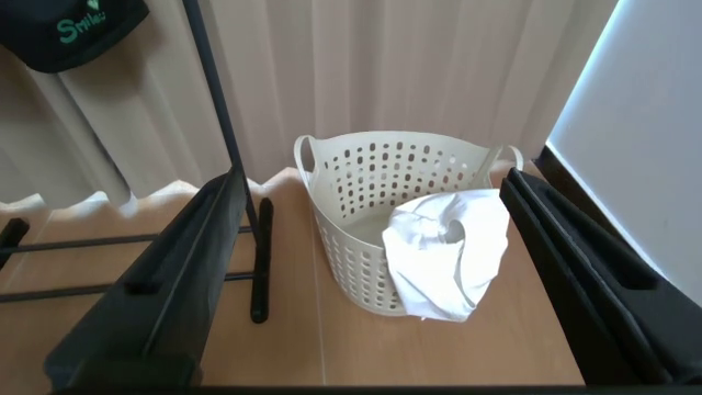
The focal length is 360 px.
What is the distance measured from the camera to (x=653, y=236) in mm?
886

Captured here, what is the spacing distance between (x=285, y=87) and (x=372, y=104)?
253 millimetres

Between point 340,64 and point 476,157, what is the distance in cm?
43.3

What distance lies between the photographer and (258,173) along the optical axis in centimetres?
115.5

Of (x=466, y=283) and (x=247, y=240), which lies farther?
(x=247, y=240)

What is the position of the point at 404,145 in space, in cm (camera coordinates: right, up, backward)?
(14.0, 13.7, -93.3)

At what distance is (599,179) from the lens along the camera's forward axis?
1036mm

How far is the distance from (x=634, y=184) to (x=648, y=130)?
142 millimetres

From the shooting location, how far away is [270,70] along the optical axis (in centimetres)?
96.1

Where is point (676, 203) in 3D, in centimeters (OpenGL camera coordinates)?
(75.6, -1.2, -82.4)

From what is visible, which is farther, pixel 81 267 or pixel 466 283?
pixel 81 267

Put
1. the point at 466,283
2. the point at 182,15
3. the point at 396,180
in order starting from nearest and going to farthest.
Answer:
1. the point at 466,283
2. the point at 182,15
3. the point at 396,180

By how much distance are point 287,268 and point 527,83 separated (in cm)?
89.1

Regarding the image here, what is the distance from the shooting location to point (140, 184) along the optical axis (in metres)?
1.112

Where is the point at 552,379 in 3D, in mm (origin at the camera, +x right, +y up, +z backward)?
(456, -408, -802)

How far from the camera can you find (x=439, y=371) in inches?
32.12

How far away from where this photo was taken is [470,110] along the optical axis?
1118mm

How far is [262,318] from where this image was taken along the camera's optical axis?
0.887 m

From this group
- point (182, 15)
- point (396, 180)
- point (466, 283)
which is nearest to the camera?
point (466, 283)

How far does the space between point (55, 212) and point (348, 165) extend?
3.219 ft

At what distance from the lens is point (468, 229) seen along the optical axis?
2.120 feet

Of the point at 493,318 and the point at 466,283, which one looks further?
the point at 493,318

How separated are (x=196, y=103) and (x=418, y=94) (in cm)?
63.3
